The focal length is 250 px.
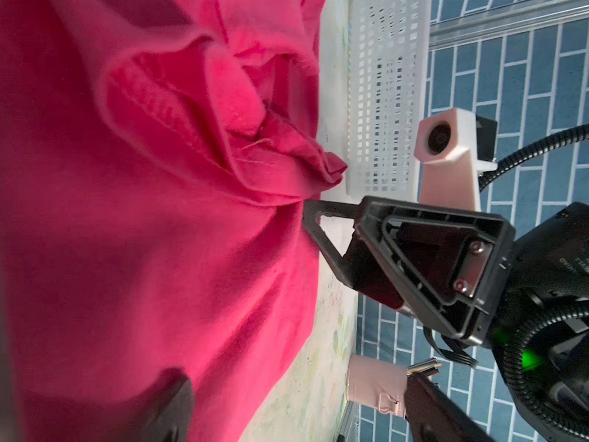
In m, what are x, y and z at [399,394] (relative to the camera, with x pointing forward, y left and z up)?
(0.448, -0.201, -0.309)

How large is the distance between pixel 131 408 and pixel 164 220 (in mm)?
58

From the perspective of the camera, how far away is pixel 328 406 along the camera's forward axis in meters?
0.39

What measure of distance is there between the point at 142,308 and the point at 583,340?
10.18 inches

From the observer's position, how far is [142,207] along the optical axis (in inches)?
3.18

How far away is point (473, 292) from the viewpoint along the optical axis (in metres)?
0.13

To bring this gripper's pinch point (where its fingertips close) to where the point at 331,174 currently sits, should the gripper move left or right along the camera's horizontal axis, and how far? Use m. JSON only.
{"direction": "right", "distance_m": 0.025}

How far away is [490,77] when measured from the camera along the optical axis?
1.699 ft

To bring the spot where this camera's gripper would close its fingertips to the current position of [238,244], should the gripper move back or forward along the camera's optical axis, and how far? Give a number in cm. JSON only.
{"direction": "forward", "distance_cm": 2.8}

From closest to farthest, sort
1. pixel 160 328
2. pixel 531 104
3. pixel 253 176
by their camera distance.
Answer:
pixel 160 328, pixel 253 176, pixel 531 104

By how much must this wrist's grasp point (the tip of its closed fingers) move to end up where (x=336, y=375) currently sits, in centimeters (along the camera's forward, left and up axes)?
(33.5, -7.5, -20.3)

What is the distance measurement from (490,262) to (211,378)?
0.15 metres

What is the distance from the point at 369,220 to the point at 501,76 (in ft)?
1.96

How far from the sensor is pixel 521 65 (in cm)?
49.6

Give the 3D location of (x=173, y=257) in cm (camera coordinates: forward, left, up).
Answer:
(9.2, 4.5, -1.3)

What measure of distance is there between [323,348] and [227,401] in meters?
0.26

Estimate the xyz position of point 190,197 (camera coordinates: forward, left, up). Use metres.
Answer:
(0.095, 0.040, 0.008)

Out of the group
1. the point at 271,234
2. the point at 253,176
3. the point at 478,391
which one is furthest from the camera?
the point at 478,391

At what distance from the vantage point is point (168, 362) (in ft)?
0.29

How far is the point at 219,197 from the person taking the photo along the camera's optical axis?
107 mm

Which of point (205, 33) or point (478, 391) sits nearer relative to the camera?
point (205, 33)

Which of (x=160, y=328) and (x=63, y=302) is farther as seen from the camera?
(x=160, y=328)

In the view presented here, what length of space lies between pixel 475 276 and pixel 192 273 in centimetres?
14.4

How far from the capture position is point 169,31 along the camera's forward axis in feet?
0.23

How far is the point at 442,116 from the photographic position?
0.16 metres

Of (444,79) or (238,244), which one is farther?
(444,79)

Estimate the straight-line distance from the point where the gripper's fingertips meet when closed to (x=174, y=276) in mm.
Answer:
59
